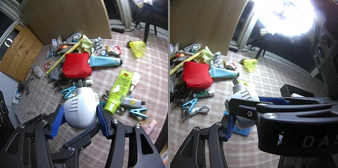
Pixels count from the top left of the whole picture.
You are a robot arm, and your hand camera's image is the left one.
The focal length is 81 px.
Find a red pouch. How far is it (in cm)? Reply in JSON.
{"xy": [76, 66], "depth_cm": 27.0}
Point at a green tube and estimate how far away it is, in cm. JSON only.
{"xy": [118, 89], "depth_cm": 19.3}
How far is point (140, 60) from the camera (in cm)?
21.4
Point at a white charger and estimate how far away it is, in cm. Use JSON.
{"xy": [81, 113], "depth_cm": 10.5}
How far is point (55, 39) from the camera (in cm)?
42.8
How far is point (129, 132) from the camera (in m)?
0.061
